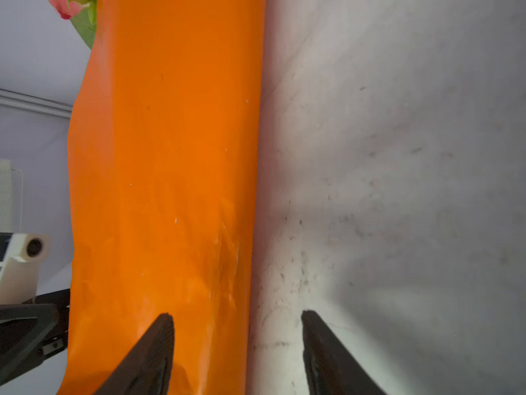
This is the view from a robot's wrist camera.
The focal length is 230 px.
Relative move from jaws to the orange wrap @ (163, 129)? A rough figure will do. Reply in plain English. Answer: In the end effector's own frame, reaching the orange wrap @ (163, 129) takes a move of 41 millimeters to the left, 59 millimeters up and 78 millimeters forward.
